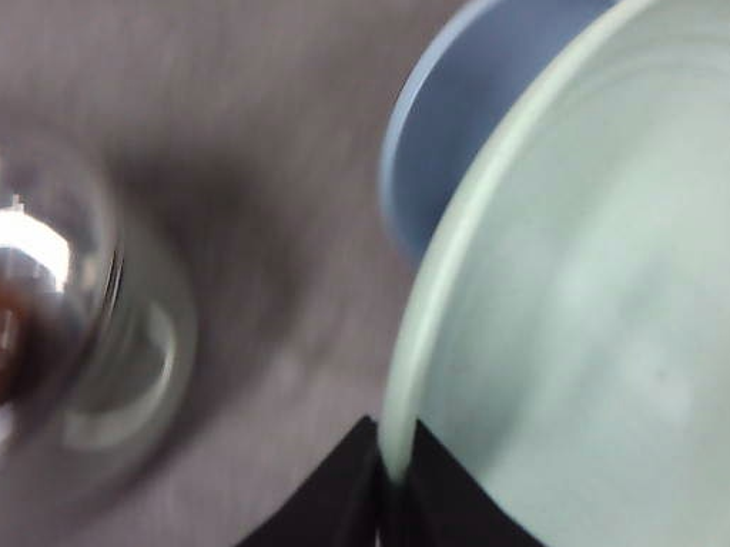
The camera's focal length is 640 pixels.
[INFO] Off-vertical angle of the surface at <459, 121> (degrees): 14
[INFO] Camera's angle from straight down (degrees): 26
